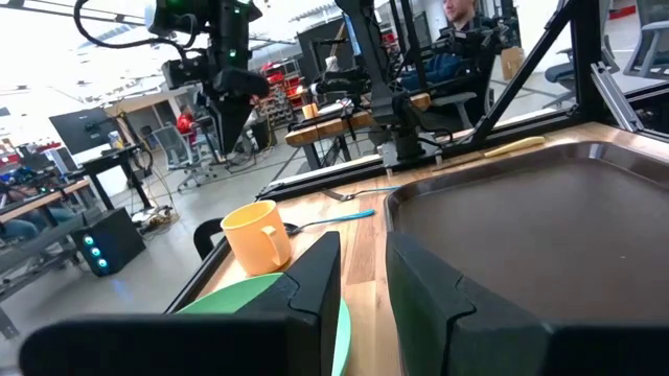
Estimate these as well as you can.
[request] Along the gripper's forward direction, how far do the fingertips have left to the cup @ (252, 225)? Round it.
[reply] I'd say 0.33 metres.
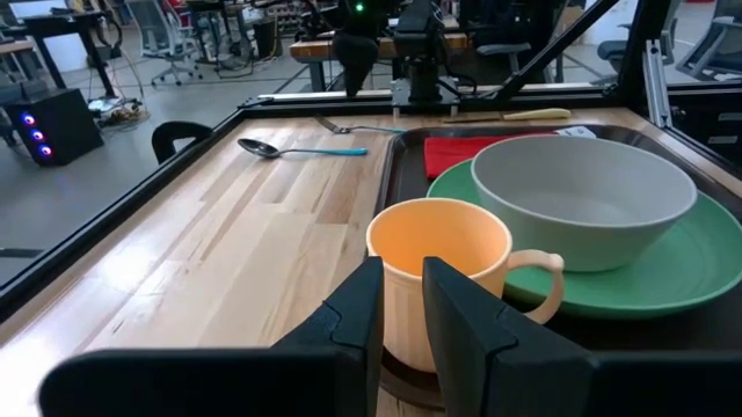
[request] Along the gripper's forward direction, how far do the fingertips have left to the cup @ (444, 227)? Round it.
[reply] I'd say 0.14 metres.
